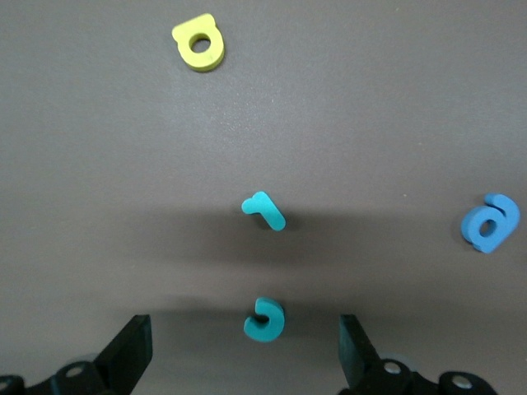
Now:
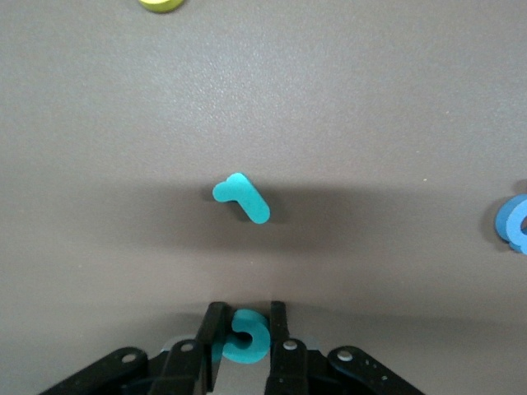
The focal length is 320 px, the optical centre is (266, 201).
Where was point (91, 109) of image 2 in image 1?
[147, 143]
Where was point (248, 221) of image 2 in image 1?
[268, 229]
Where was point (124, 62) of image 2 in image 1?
[174, 108]
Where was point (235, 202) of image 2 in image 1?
[259, 213]
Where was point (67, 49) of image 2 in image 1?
[130, 99]
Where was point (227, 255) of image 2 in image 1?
[251, 256]
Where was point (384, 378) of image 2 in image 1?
on the gripper
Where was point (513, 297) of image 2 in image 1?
[478, 288]
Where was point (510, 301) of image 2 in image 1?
[476, 291]
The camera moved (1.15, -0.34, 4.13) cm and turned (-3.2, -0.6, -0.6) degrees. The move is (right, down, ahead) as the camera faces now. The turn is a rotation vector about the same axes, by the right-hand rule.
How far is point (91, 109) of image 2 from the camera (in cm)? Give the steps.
Same point in image 1: (147, 143)
Lens distortion: small
Corrected for the turn = (147, 143) rotated by (3.2, 0.6, 0.6) degrees = (150, 123)
Shift in x = 150 - 91 = 59 px
Pixels from centre = 150 - 266 = -116 px
Depth = (focal length * move right - pixels from centre * move ahead) / shift = (320 * 1.15 - (-116) * 4.13) / 59 = (368 - (-479.08)) / 59 = 847.08 / 59 = 14.4 cm
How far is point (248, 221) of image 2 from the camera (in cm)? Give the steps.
Same point in image 1: (268, 229)
Lens distortion: small
Corrected for the turn = (268, 229) rotated by (3.2, 0.6, 0.6) degrees = (271, 211)
Shift in x = 271 - 248 = 23 px
Pixels from centre = 271 - 266 = 5 px
Depth = (focal length * move right - pixels from centre * move ahead) / shift = (320 * 1.15 - 5 * 4.13) / 23 = (368 - 20.65) / 23 = 347.35 / 23 = 15.1 cm
